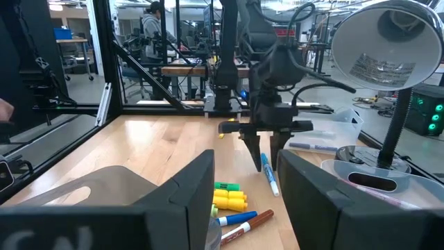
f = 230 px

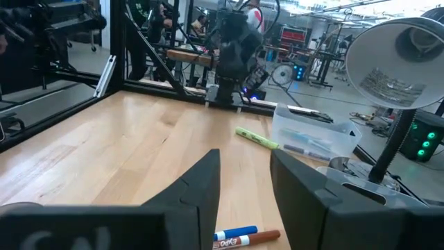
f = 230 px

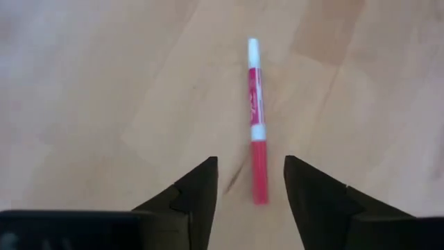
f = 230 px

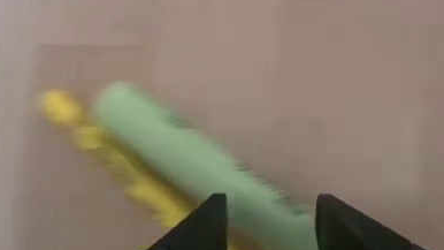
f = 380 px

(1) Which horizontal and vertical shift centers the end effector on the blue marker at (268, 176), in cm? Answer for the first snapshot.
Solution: 8.0 to the right / 19.0 down
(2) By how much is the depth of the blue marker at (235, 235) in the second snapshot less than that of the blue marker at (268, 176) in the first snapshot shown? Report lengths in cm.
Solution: 14.5
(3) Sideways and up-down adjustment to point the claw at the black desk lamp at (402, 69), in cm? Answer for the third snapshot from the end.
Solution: 26.4 to the right / 1.6 up
